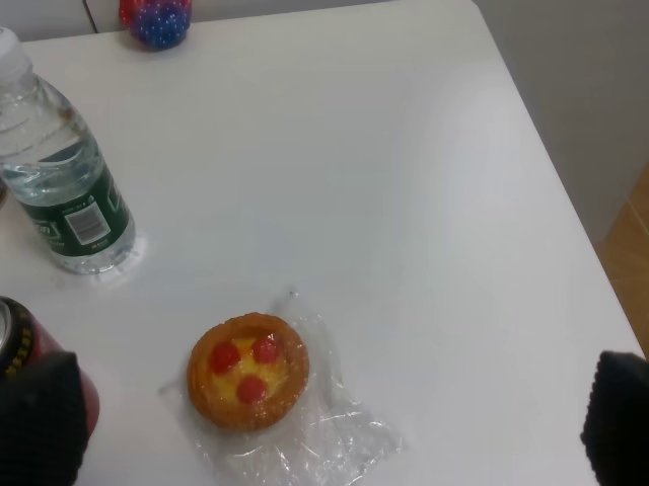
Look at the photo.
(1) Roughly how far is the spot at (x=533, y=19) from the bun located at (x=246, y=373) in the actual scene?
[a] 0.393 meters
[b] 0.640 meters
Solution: b
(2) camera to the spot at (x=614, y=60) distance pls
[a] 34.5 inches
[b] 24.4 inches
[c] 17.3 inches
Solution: a
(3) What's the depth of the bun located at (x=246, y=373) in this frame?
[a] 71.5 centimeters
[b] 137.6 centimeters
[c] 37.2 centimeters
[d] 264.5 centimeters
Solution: c
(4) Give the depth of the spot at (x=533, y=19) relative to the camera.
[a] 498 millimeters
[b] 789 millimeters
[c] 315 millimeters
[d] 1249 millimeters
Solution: b
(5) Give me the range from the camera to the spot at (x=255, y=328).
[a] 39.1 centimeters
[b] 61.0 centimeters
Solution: a
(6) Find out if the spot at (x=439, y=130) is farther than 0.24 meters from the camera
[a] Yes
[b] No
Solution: a
